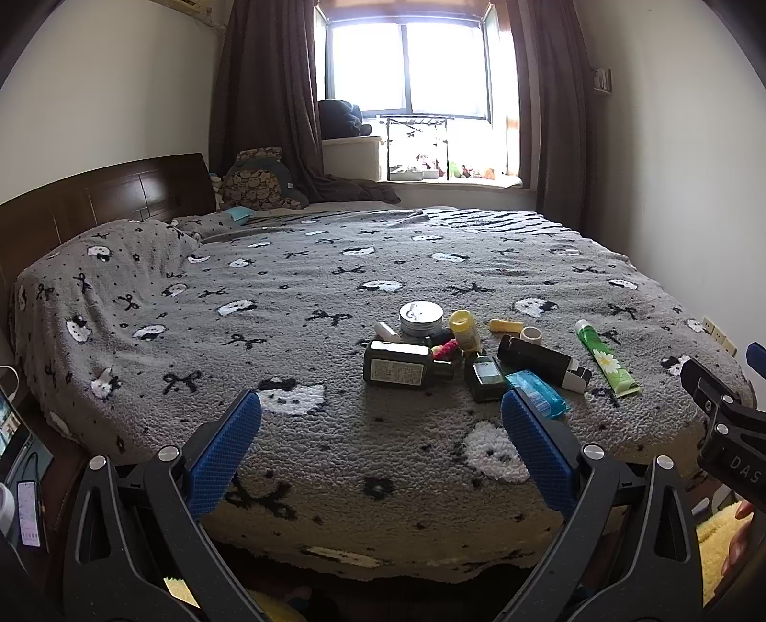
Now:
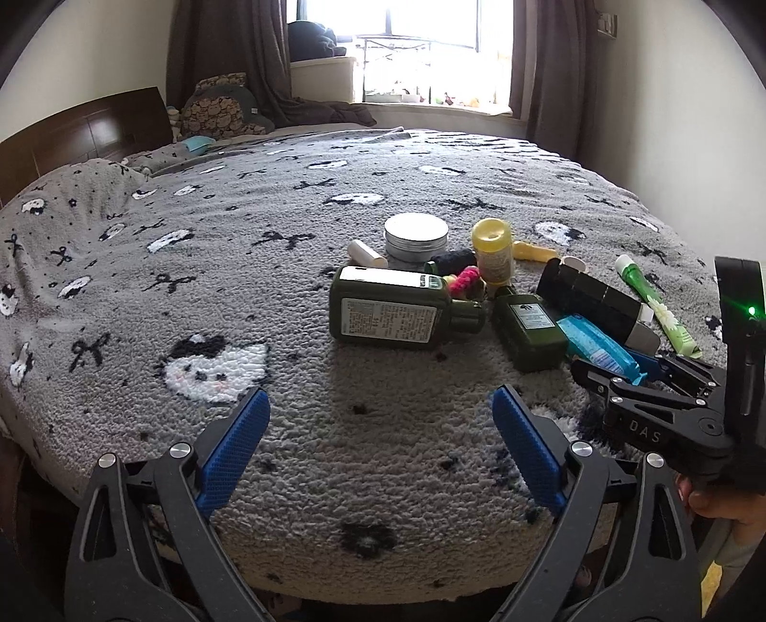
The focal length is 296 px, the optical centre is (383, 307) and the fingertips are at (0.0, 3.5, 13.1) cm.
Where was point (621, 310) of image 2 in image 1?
[557, 365]
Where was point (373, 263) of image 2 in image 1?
[391, 338]
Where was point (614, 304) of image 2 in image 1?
[553, 361]
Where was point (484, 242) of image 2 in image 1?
[456, 325]
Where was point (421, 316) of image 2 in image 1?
[415, 369]
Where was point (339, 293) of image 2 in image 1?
[369, 356]
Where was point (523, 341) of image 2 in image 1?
[477, 385]
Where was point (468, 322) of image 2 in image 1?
[444, 374]
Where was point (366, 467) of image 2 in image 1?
[380, 447]
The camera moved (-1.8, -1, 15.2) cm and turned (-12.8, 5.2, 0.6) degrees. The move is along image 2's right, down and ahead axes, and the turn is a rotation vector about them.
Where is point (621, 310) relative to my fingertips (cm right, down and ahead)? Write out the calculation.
Match in image 1: (557, 365)
Lens distortion: too large to triangulate
Depth by eye ~ 19.1 cm
Right of the camera ~ 20.2 cm
Down from the camera ~ 0.2 cm
Offset = (right, down, depth) - fingertips = (20.2, 0.2, 19.1) - (0.0, 3.5, 13.1) = (20.2, -3.3, 6.0) cm
Between the fingers? no
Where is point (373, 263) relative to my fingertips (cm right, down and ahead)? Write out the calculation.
Match in image 1: (391, 338)
Lens distortion: small
Without the rotation = (391, 338) rotated by (12.8, -5.2, -0.6) degrees = (364, 272)
Disparity in x = 364 - 373 = -9 px, too small to triangulate
Depth by eye ~ 26.6 cm
Right of the camera = (x - centre x) * depth / focal length = (373 - 383) * 26.6 / 296 = -0.9 cm
Down from the camera = (y - centre y) * depth / focal length = (263 - 307) * 26.6 / 296 = -4.0 cm
Offset = (right, down, depth) - fingertips = (-0.9, -4.0, 26.6) - (0.0, 3.5, 13.1) = (-0.9, -7.5, 13.5) cm
Between the fingers? no
